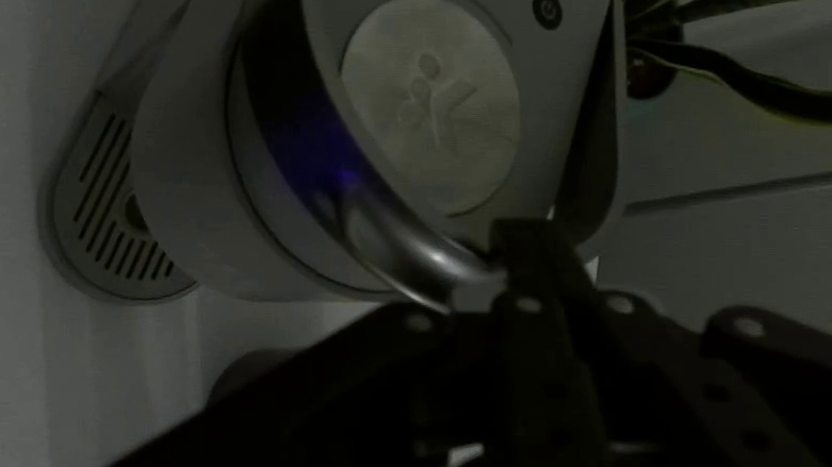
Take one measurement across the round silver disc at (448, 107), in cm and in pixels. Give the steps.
Actual size: about 6.2 cm
Edge pixels: (376, 9), (503, 182)
Size in pixels = sqrt((503 - 376)^2 + (182 - 9)^2) = 215 px
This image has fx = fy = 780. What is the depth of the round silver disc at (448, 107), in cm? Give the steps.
Depth = focal length * actual size / size in pixels = 780 * 6.2 / 215 = 22.5 cm
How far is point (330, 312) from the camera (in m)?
0.539
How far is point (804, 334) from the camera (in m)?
0.118
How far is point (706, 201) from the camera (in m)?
1.030
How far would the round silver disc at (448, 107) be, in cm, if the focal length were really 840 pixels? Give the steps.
Depth = focal length * actual size / size in pixels = 840 * 6.2 / 215 = 24.2 cm
